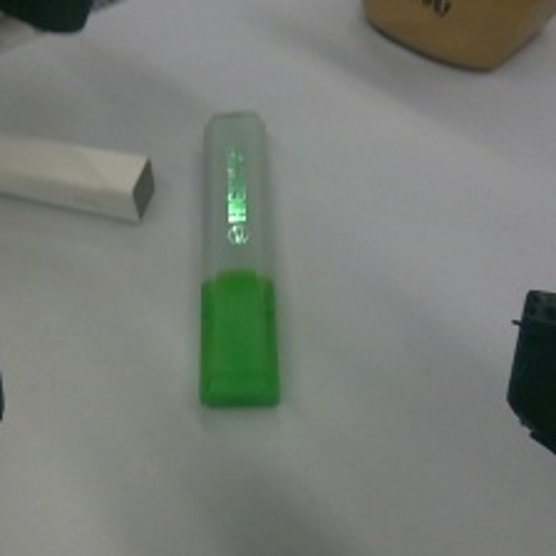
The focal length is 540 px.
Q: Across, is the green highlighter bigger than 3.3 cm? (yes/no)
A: no
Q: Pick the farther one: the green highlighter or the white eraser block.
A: the white eraser block
